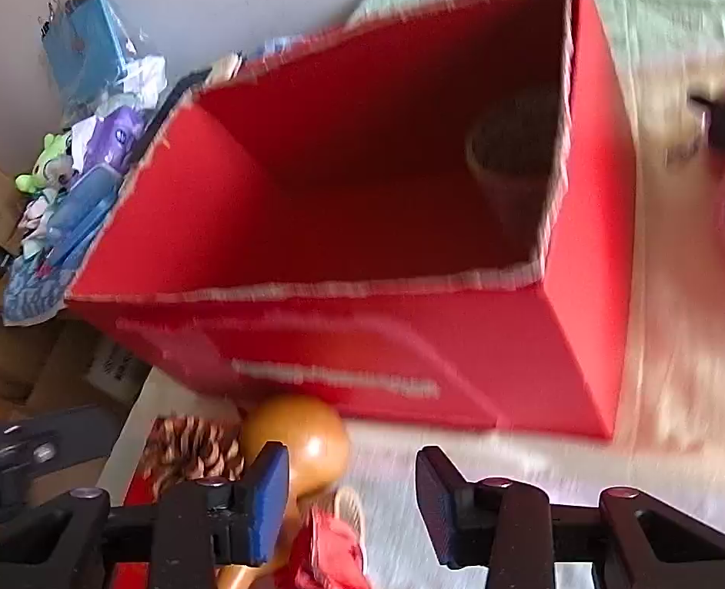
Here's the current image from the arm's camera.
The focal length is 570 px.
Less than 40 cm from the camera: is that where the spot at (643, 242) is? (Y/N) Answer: Y
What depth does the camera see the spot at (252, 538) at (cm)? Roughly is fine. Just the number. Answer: 9
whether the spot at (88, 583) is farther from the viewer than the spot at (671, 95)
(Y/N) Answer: N
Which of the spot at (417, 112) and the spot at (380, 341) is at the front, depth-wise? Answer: spot at (380, 341)
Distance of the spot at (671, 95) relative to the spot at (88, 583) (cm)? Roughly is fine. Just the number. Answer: 37
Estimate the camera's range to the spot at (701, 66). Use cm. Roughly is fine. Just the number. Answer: 30
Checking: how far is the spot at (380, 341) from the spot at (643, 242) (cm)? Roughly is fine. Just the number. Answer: 16
